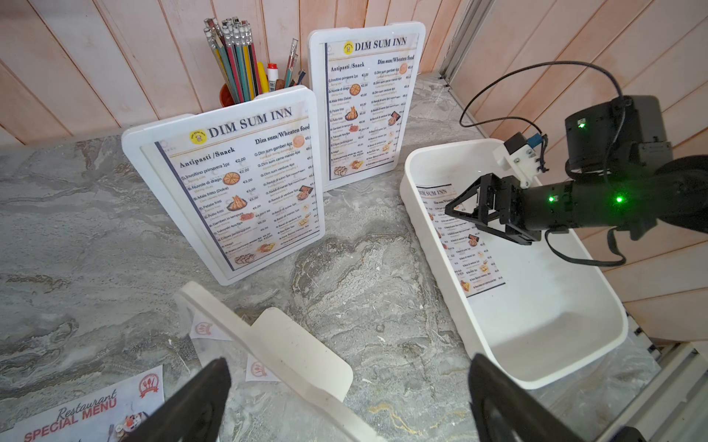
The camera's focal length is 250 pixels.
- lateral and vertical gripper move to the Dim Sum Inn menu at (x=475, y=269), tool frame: 22 cm to the right, then 16 cm down
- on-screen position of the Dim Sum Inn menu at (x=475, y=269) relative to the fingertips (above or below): above
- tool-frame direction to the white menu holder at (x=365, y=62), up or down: up
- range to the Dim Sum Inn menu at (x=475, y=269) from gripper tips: 39 cm
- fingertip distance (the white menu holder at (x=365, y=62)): 33 cm
